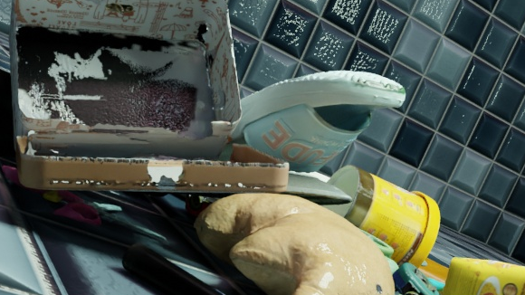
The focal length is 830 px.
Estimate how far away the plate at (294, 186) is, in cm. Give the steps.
Opposite edges: (199, 194), (346, 203)
Physical size ~ 13.6 cm
Apparent size = sqrt((346 - 199)**2 + (203 - 194)**2) = 147 px
Depth = focal length * physical size / apparent size = 830 * 13.6 / 147 = 76.8 cm
